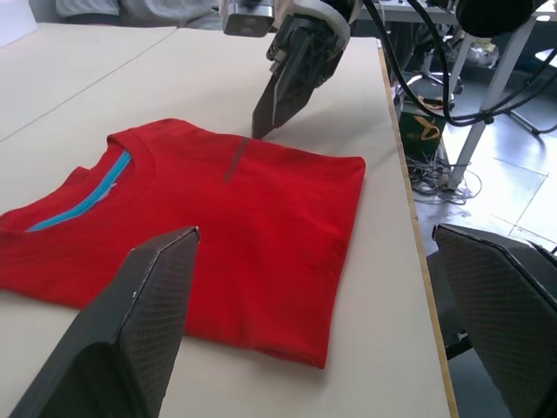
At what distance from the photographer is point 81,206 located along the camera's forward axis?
245 mm

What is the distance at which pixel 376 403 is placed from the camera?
157 millimetres

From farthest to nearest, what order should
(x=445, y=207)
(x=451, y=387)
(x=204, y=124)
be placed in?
1. (x=445, y=207)
2. (x=204, y=124)
3. (x=451, y=387)

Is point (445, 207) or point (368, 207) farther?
point (445, 207)

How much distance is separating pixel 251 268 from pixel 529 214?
4.149ft

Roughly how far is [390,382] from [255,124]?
0.233 meters

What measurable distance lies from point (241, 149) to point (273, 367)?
7.00 inches

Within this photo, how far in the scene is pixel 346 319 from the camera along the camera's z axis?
0.190 meters

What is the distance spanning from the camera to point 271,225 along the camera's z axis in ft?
0.745

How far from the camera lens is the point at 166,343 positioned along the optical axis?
7.2cm

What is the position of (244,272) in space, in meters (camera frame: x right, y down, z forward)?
(-0.019, 0.037, 0.200)

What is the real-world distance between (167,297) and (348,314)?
140 mm

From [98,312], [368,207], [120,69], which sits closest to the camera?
[98,312]

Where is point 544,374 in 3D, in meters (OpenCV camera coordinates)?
(0.048, 0.030, 0.062)

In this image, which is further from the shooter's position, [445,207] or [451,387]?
[445,207]

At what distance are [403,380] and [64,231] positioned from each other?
0.725 feet

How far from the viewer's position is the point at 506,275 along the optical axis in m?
0.069

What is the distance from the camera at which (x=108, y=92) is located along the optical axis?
44.0 centimetres

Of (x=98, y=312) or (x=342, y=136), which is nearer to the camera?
(x=98, y=312)

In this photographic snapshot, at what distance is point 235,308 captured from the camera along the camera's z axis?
0.182 metres

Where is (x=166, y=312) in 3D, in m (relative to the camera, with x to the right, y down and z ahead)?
(-0.024, 0.022, 0.073)

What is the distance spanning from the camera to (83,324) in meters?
0.059

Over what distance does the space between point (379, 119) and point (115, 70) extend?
388 millimetres
